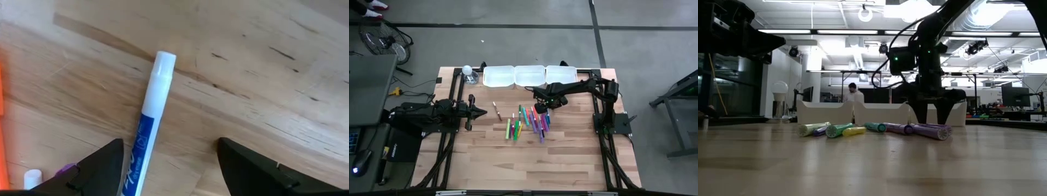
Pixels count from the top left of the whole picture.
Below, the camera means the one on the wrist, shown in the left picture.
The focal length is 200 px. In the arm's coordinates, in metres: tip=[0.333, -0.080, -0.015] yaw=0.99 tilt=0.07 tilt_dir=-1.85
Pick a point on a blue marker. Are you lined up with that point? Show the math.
Blue marker: pixel (142, 140)
Where the gripper would land: (172, 146)
Offset right in the image ≈ -0.014 m
Offset up in the image ≈ 0.012 m
Image right, in the arm's axes = (cos(yaw), sin(yaw)) = (cos(0.99), sin(0.99)) = (0.549, 0.836)
Image up, in the arm's axes = (-sin(yaw), cos(yaw)) = (-0.836, 0.549)
Move = offset right · image right + offset up · image up = -0.014 · (0.549, 0.836) + 0.012 · (-0.836, 0.549) = (-0.018, -0.005) m
New position = tip + move = (0.333, -0.080) + (-0.018, -0.005) = (0.315, -0.085) m
Length of the move = √((-0.018)² + (-0.005)²) = 0.019 m
Lined up (within 0.02 m)? 0.019 < 0.02, so yes
